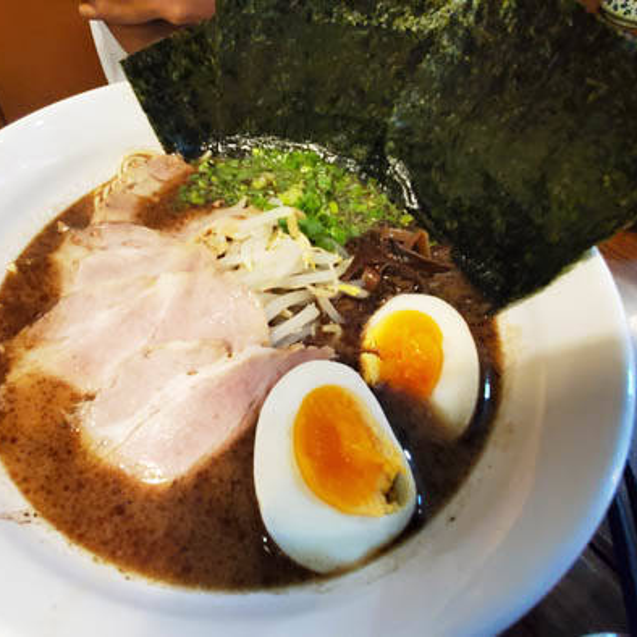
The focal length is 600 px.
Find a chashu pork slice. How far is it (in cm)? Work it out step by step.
Pixel: (131, 306)
Endpoints: (5, 345), (238, 283)
Size in pixels = √((238 − 5)² + (345 − 283)²) = 241 px
Real size ≈ 7.6 cm
Depth = focal length × real size ÷ size in pixels = 600 × 7.6 ÷ 241 = 18.9 cm
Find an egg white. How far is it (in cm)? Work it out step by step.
Pixel: (296, 498)
Endpoints: (295, 367), (337, 569)
Size in pixels = √((337 − 295)² + (569 − 367)²) = 206 px
Real size ≈ 5.2 cm
Depth = focal length × real size ÷ size in pixels = 600 × 5.2 ÷ 206 = 15.1 cm
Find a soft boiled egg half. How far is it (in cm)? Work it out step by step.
Pixel: (329, 468)
Endpoints: (309, 362), (348, 565)
Size in pixels = √((348 − 309)² + (565 − 362)²) = 207 px
Real size ≈ 5.2 cm
Depth = focal length × real size ÷ size in pixels = 600 × 5.2 ÷ 207 = 15.1 cm
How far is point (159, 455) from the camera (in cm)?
16.9
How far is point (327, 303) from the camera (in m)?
0.20
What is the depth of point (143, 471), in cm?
16.8
